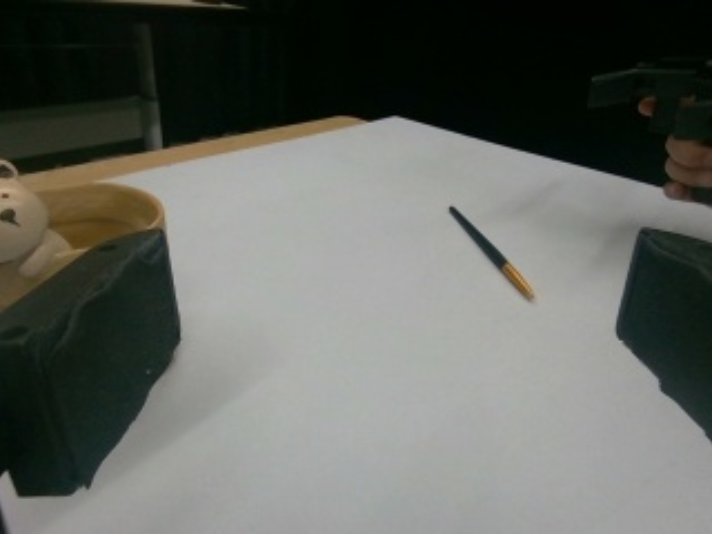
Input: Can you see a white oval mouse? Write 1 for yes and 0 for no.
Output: 0
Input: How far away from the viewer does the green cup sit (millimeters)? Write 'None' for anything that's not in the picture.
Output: None
